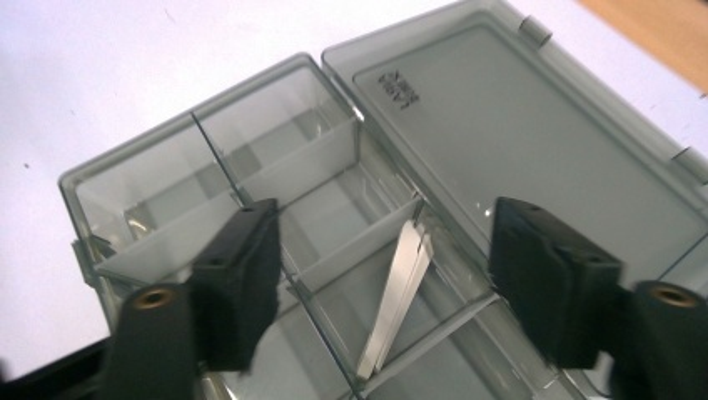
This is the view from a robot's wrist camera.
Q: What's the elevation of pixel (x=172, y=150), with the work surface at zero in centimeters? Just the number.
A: 2.6
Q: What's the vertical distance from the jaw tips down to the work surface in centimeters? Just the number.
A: 7.5
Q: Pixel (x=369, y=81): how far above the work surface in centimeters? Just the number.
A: 1.9
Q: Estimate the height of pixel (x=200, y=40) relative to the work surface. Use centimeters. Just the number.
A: 0.0
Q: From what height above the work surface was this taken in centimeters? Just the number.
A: 18.1
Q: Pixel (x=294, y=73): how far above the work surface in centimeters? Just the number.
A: 3.6
